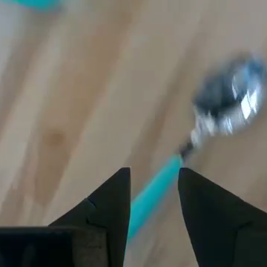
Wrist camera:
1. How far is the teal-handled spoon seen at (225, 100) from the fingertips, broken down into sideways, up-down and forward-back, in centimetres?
Right 5.8 centimetres, up 1.9 centimetres, forward 8.1 centimetres.
